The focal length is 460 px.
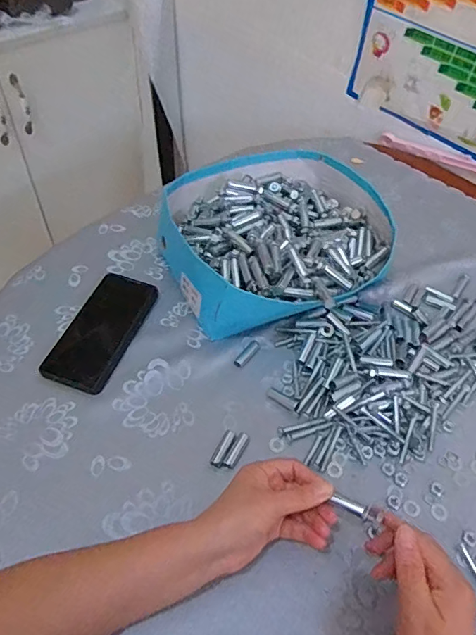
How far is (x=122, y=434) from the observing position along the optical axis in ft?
1.62

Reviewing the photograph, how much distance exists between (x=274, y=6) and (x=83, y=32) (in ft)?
1.51

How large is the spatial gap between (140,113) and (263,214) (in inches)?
32.40

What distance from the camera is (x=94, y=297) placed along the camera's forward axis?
1.970 ft

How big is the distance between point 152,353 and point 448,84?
25.96 inches

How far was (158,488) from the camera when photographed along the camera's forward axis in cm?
46.0

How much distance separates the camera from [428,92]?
2.618 feet

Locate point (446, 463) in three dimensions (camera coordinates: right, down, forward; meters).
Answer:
(0.221, 0.155, 0.491)

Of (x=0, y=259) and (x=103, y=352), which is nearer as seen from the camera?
(x=103, y=352)

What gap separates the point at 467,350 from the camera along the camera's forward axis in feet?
1.91

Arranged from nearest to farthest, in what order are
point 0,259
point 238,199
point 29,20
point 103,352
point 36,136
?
1. point 103,352
2. point 238,199
3. point 29,20
4. point 36,136
5. point 0,259

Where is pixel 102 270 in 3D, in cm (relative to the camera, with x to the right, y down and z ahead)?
(-18.6, -6.4, 63.5)

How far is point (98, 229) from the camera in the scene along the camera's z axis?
68.2 cm

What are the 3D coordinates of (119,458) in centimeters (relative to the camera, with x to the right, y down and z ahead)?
(-12.2, 14.6, 47.7)

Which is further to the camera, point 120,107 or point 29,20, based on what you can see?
point 120,107

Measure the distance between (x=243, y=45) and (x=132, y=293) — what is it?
77.9cm

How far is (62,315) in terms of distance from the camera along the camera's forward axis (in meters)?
0.59

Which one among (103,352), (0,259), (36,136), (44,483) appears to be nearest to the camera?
(44,483)

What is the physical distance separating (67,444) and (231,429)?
0.17 m

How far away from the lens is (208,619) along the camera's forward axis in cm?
39.2

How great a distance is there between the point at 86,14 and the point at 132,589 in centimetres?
119.3

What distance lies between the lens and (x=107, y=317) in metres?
0.58

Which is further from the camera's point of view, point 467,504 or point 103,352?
point 103,352
